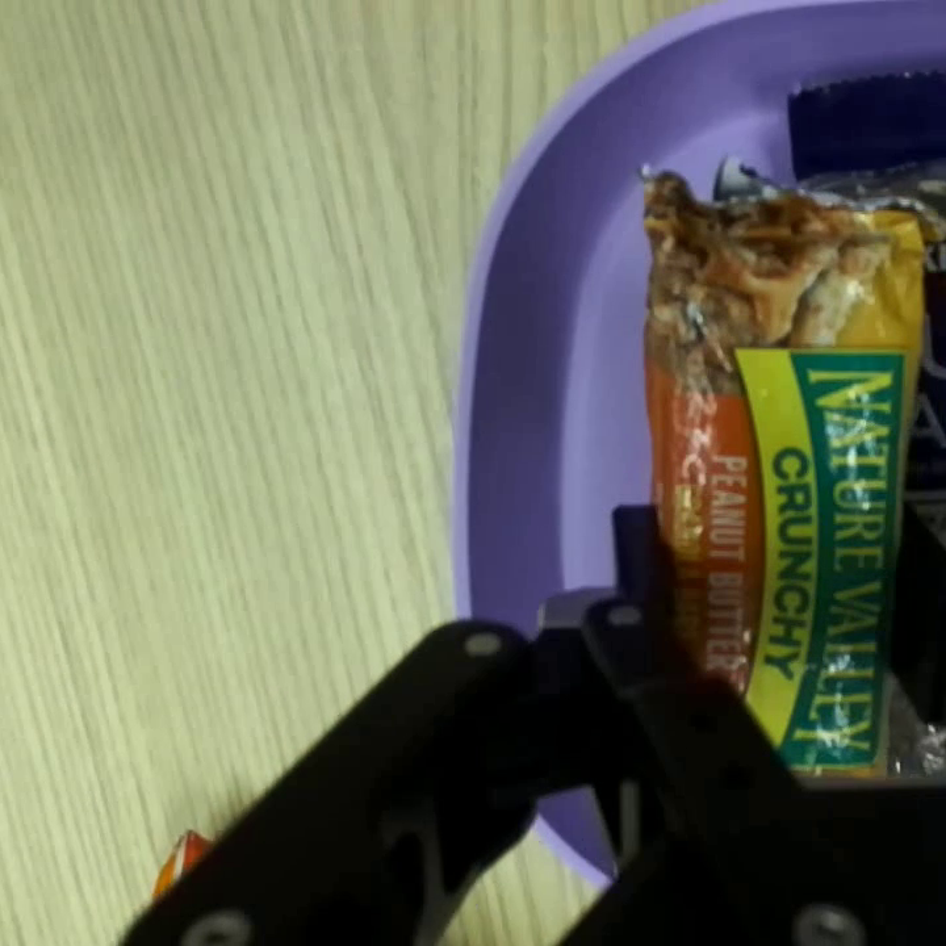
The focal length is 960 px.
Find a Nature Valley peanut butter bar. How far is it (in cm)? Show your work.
Position in the image: (787, 284)
Edge pixels: (653, 474), (901, 474)
Apparent size = 901 - 653 = 248 px
Real size ≈ 3.7 cm
Distance = focal length · real size / apparent size = 960 · 3.7 / 248 = 14.3 cm
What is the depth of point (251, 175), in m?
0.22
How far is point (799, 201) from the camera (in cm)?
13.9
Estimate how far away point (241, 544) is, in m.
0.24
